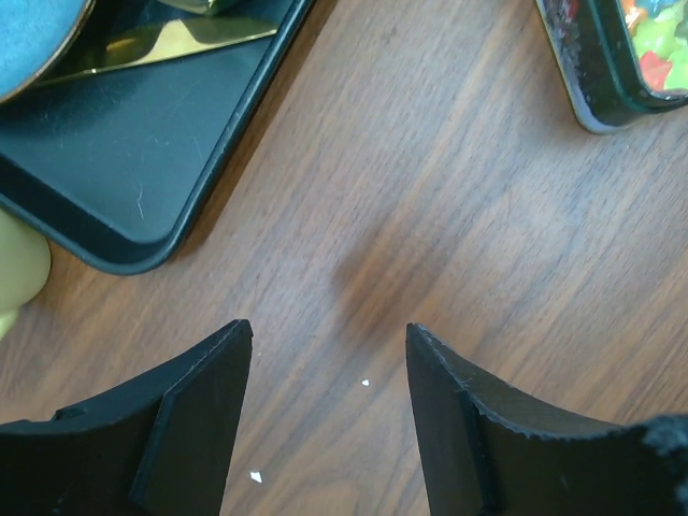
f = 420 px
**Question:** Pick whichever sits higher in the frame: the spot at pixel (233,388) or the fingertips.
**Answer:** The fingertips are higher in the frame.

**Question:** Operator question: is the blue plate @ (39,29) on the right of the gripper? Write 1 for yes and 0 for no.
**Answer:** 0

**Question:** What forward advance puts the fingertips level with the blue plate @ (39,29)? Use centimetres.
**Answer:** 15.6 centimetres along the approach axis.

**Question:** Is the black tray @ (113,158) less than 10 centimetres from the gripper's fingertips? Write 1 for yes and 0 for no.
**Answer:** 0

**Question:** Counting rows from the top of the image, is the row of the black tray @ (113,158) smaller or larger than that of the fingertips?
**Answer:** The row number is smaller for the black tray @ (113,158).

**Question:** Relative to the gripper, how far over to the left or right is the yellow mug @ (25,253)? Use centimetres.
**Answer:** Something like 17.0 centimetres to the left.

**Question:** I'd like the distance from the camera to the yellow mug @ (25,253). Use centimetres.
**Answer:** About 22.7 centimetres.

